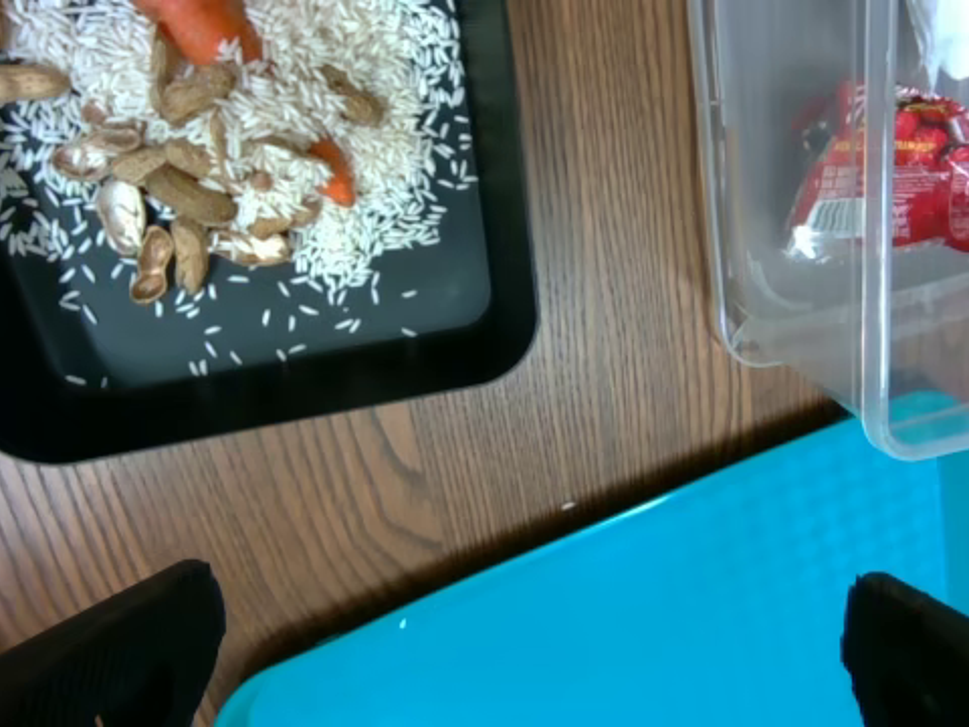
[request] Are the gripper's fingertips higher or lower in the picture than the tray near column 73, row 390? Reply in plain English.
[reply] The gripper's fingertips are lower in the picture.
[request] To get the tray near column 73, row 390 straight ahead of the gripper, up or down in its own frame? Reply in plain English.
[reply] In the gripper's frame, the vertical direction toward the tray near column 73, row 390 is down.
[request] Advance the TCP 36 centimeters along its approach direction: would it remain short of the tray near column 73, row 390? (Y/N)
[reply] N
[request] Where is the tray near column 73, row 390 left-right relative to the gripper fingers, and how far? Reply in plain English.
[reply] I need to move sideways to line up with the tray near column 73, row 390, and the move is 17.3 centimeters left.
